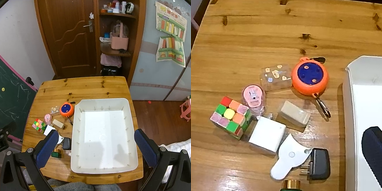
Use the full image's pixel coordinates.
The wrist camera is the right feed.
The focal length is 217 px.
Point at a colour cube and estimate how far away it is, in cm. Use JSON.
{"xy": [230, 116], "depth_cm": 36.9}
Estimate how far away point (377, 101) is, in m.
0.42
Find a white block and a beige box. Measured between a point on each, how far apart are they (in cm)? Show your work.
White block: pixel (267, 135), depth ≈ 37.0 cm
Beige box: pixel (293, 114), depth ≈ 38.0 cm
Offset in the image plane ≈ 5.8 cm
Depth offset = 38.0 - 37.0 = 1.0 cm
Straight-line distance = sqrt(offset in the image plane^2 + depth offset^2) = sqrt(5.8^2 + 1.0^2) = 5.9 cm
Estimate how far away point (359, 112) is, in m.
0.41
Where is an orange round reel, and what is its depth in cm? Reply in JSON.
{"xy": [310, 78], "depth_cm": 42.4}
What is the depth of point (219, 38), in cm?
53.4
